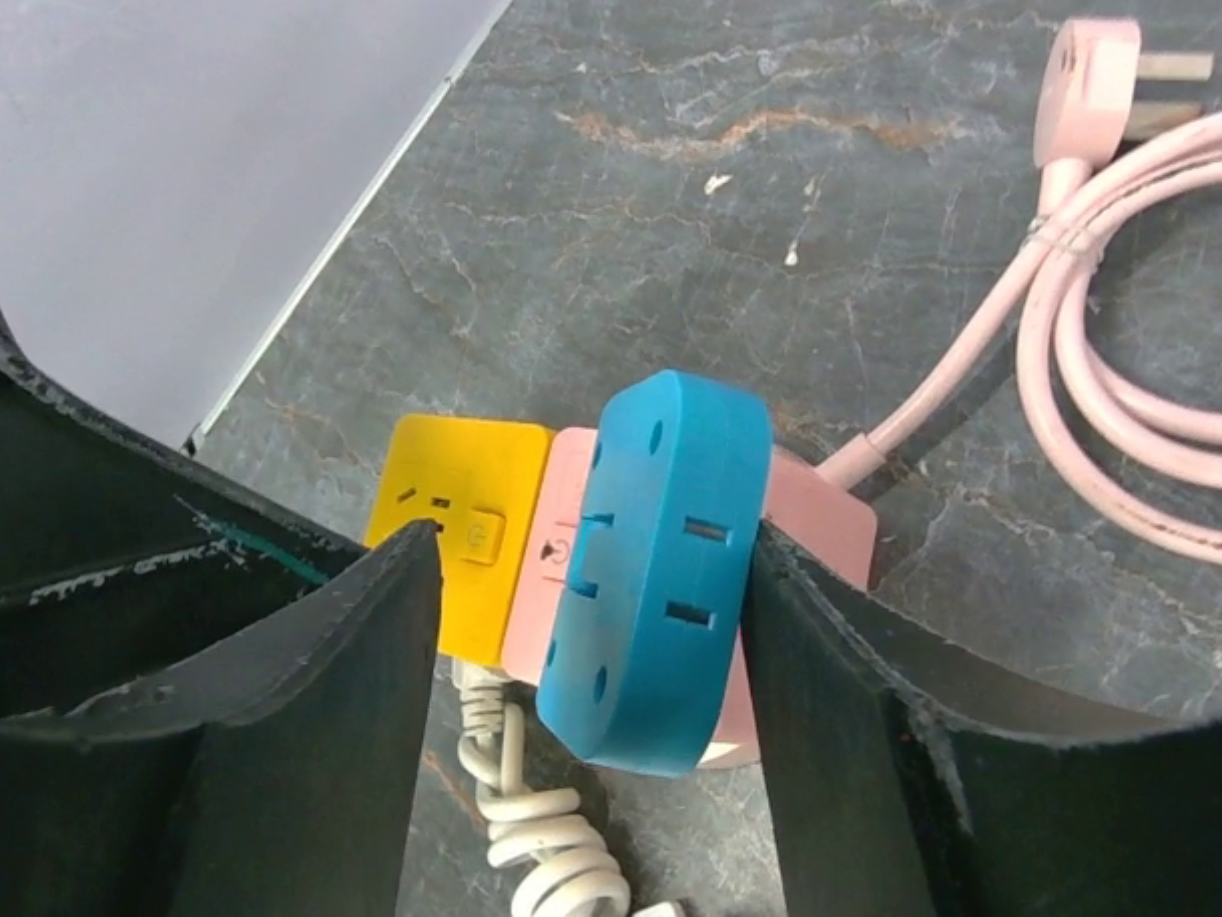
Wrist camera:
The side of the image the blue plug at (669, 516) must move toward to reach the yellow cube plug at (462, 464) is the left.
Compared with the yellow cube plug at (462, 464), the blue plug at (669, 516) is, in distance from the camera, closer.
